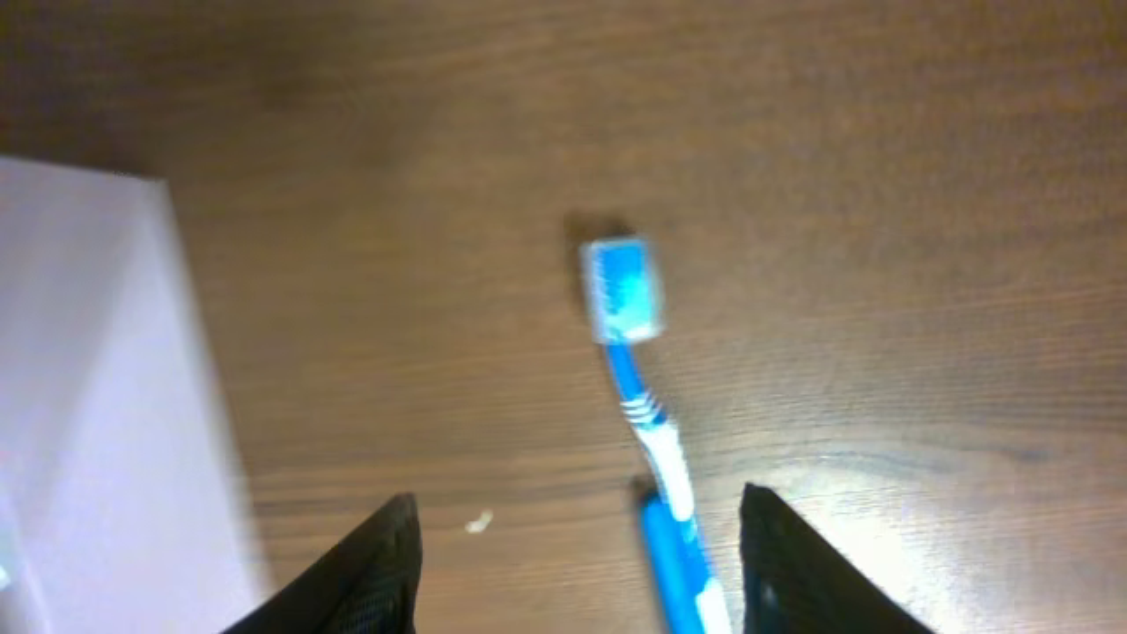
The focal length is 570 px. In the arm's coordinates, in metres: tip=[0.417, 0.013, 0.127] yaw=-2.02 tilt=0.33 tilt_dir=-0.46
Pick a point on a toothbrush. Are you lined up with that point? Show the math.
Toothbrush: pixel (624, 291)
Where the gripper would land: (558, 373)
Error right in the picture ≈ 0.024 m
Error up in the picture ≈ 0.034 m
Picture right, in the arm's axes = (cos(yaw), sin(yaw)) = (cos(-2.02), sin(-2.02)) = (-0.434, -0.901)
Picture up, in the arm's axes = (-sin(yaw), cos(yaw)) = (0.901, -0.434)
Move = error right · picture right + error up · picture up = 0.024 · (-0.434, -0.901) + 0.034 · (0.901, -0.434) = (0.020, -0.036) m
New position = tip + move = (0.417, 0.013) + (0.020, -0.036) = (0.437, -0.023) m
Distance to move = √(0.020² + (-0.036)²) = 0.041 m
Lined up (within 0.02 m)? 0.041 ≥ 0.02, so no
